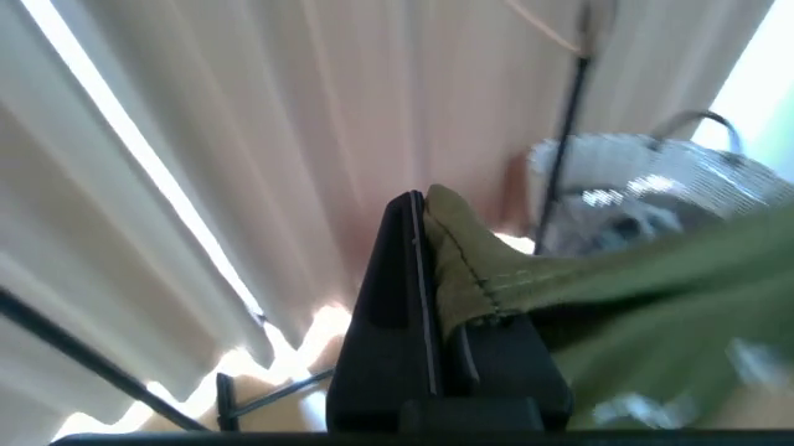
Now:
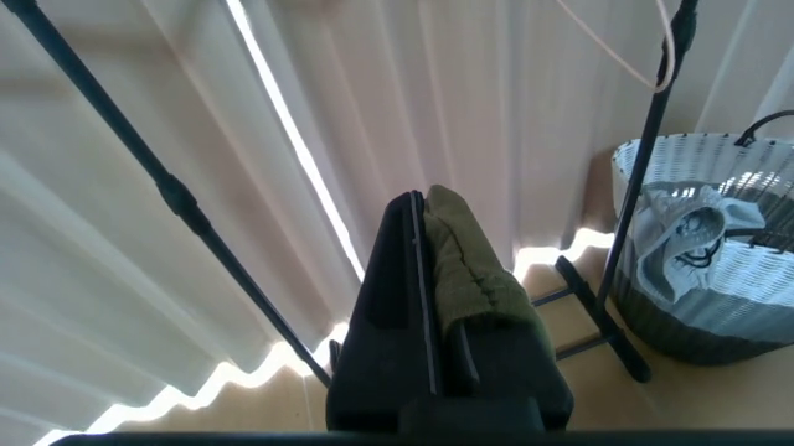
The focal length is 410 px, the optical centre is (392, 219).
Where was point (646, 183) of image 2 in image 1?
[561, 188]
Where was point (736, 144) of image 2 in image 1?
[649, 148]
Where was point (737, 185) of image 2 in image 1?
[653, 192]
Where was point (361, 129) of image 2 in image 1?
[223, 116]
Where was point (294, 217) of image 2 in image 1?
[142, 228]
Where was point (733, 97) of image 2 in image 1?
[642, 100]
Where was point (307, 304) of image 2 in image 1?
[178, 333]
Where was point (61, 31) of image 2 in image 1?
out of view
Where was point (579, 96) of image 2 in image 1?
[491, 88]
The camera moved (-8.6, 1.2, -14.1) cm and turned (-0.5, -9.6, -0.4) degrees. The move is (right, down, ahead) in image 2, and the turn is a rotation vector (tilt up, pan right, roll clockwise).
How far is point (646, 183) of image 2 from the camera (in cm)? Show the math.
Match in image 1: (561, 188)
Lens distortion: small
Corrected for the turn = (561, 188) rotated by (0.5, 9.6, 0.4) degrees = (649, 183)
Disparity in x = 649 - 646 = 3 px, too small to triangulate
Depth ≈ 95.3 cm
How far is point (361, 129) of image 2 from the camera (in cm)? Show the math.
Match in image 1: (223, 116)
Lens distortion: small
Corrected for the turn = (223, 116) rotated by (0.5, 9.6, 0.4) degrees = (299, 117)
Disparity in x = 299 - 361 = -62 px
Pixels from centre = 299 - 392 = -93 px
Depth = (focal length * move right - pixels from centre * move ahead) / disparity = (410 * (-8.6) - (-93) * (-14.1)) / (-62) = (-3526 - 1311.3) / (-62) = -4837.3 / (-62) = 78.0 cm
